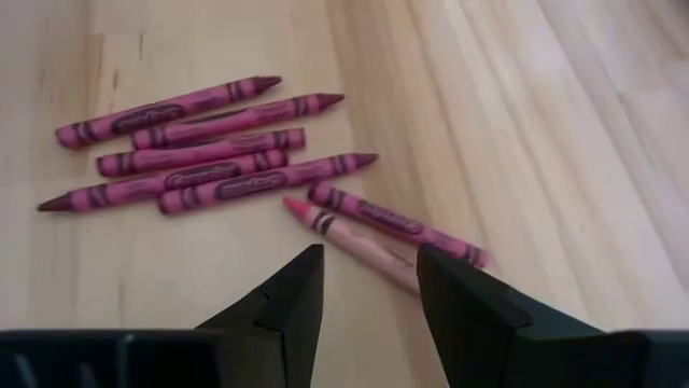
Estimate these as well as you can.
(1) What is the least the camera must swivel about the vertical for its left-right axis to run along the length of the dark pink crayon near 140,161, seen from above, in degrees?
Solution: 16
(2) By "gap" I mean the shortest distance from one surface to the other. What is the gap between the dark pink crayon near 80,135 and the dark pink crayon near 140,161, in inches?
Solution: 0.3
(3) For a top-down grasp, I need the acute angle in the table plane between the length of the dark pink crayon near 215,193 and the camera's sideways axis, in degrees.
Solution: 19
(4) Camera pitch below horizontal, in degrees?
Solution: 66
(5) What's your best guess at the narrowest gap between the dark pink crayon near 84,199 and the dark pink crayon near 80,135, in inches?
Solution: 0.8
